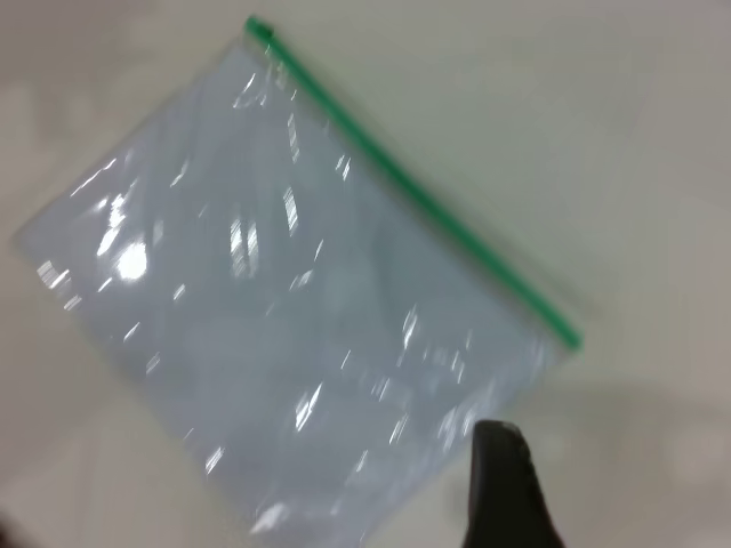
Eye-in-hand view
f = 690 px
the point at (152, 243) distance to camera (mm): 491
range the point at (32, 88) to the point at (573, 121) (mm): 395
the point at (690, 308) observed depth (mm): 422
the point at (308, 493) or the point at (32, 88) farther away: point at (32, 88)
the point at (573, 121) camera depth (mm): 446
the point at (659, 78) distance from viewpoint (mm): 441
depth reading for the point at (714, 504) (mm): 408
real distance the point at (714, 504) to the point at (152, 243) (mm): 395
